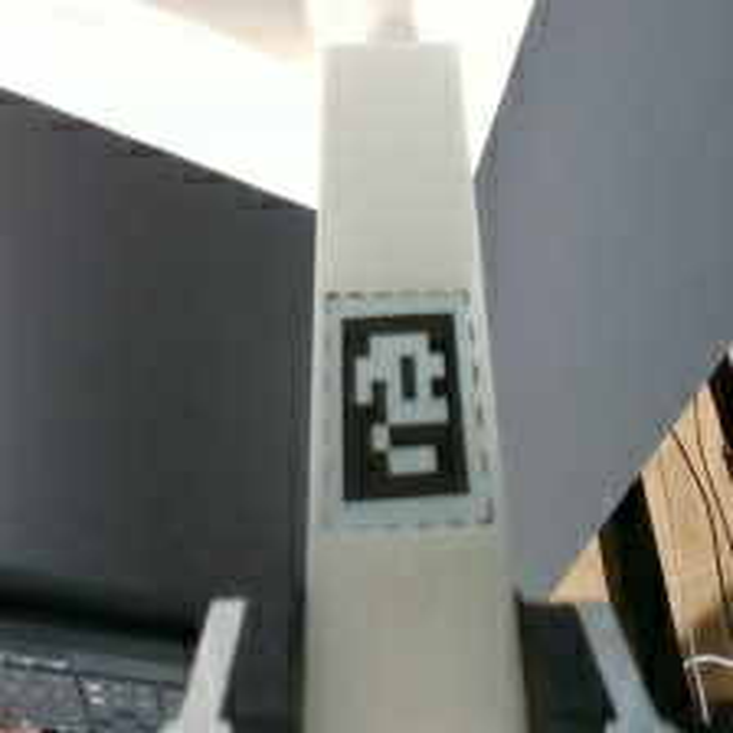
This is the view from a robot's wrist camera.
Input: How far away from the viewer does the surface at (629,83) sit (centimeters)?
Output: 19.4 centimeters
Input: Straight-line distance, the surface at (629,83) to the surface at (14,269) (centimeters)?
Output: 26.0 centimeters
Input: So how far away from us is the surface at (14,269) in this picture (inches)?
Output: 9.1 inches
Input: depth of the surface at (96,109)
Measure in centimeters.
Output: 16.1 centimeters
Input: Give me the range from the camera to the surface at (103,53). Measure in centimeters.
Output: 15.3 centimeters
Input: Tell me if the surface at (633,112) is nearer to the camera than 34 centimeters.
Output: yes
